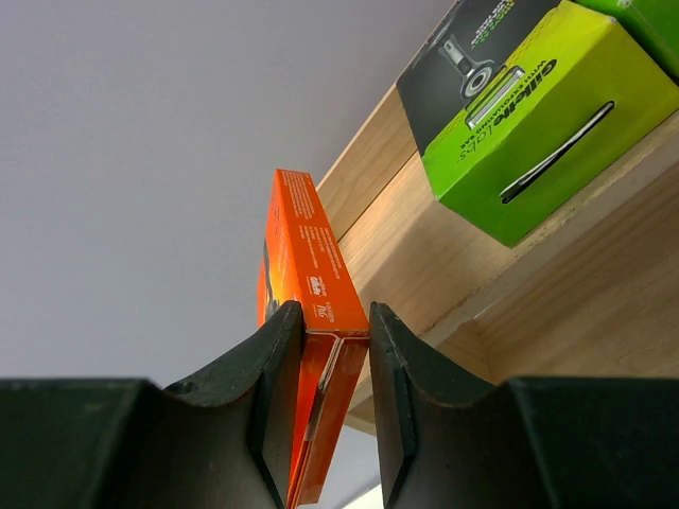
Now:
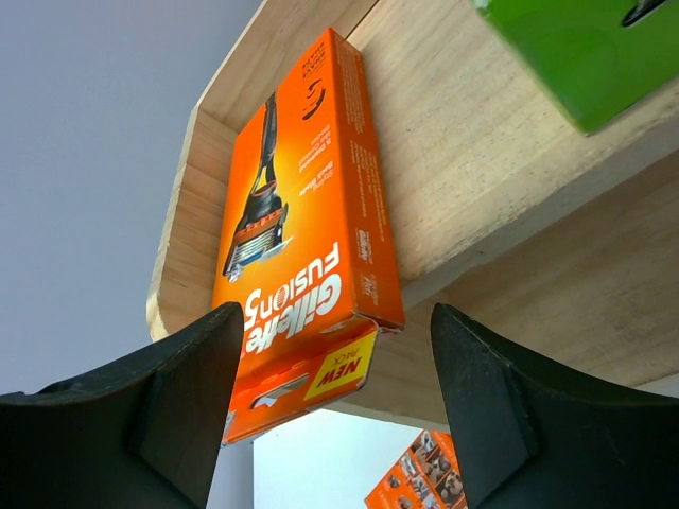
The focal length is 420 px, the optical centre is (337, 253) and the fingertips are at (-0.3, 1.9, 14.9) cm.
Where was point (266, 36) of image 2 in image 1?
[339, 180]
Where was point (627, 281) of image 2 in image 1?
[624, 346]
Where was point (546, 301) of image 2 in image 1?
[563, 366]
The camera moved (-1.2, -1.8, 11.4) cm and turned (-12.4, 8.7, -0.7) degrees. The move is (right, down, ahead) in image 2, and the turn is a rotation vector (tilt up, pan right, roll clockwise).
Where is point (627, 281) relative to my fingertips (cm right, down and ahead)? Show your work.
Same point in image 1: (624, 346)
Lens distortion: small
Without the rotation = (624, 346) rotated by (12.4, -8.7, 0.7) degrees = (533, 252)
Disparity in x = 533 - 627 = -94 px
Pixels from centre = 533 - 337 = 196 px
Depth = (focal length * move right - pixels from centre * move ahead) / disparity = (420 * (-1.2) - 196 * 11.4) / (-94) = (-504 - 2234.4) / (-94) = -2738.4 / (-94) = 29.1 cm
Right of the camera: about 20.5 cm
Down from the camera: about 2.0 cm
From the fingertips = (right, down, depth) - fingertips = (20.5, 2.0, 29.1) - (-0.3, 1.9, 14.9) = (20.8, 0.1, 14.2) cm
Between the fingers? no
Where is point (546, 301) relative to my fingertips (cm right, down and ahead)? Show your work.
Same point in image 1: (563, 366)
Lens distortion: small
Without the rotation = (563, 366) rotated by (12.4, -8.7, 0.7) degrees = (480, 270)
Disparity in x = 480 - 546 = -66 px
Pixels from centre = 480 - 337 = 143 px
Depth = (focal length * move right - pixels from centre * move ahead) / disparity = (420 * (-1.2) - 143 * 11.4) / (-66) = (-504 - 1630.2) / (-66) = -2134.2 / (-66) = 32.3 cm
Right of the camera: about 16.3 cm
Down from the camera: about 3.8 cm
From the fingertips = (right, down, depth) - fingertips = (16.3, 3.8, 32.3) - (-0.3, 1.9, 14.9) = (16.6, 1.9, 17.4) cm
Between the fingers? no
